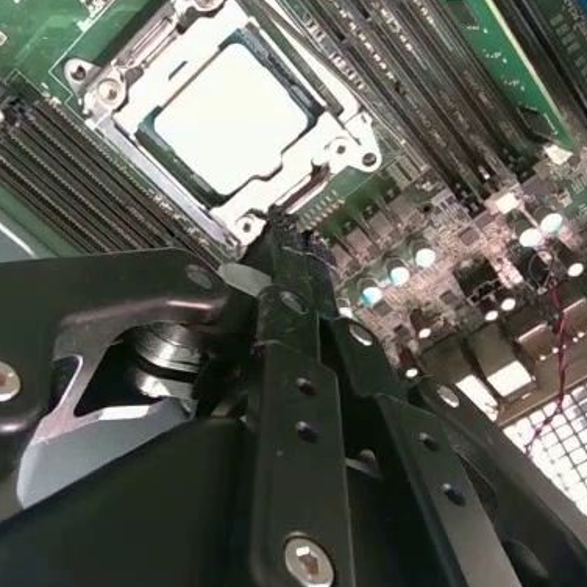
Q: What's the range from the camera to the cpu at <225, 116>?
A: 21.5 centimeters or so.
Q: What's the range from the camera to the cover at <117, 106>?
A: 21.6 centimeters or so.
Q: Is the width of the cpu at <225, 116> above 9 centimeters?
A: no
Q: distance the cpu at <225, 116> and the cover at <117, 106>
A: About 3.8 centimeters, straight-line.
